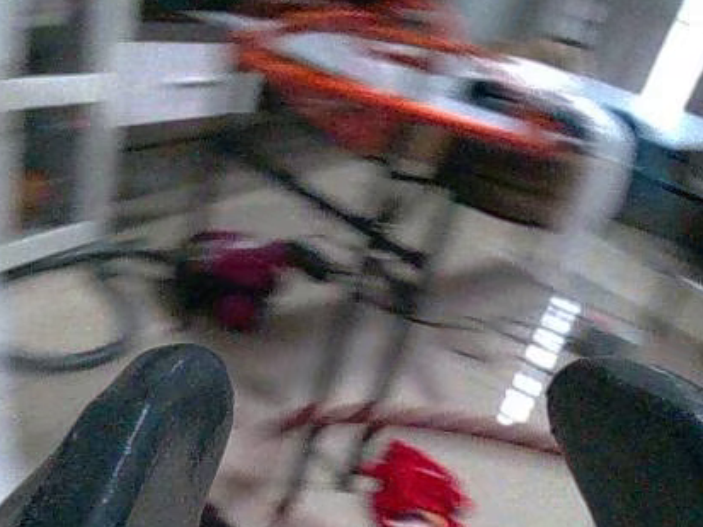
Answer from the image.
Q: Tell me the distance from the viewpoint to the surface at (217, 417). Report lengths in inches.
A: 3.8 in
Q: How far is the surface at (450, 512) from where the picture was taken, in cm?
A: 114.2 cm
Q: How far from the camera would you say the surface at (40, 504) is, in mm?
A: 60 mm
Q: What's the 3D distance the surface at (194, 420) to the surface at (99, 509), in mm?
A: 25 mm
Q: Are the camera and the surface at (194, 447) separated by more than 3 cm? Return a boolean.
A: True
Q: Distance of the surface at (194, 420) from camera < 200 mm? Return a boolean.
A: True
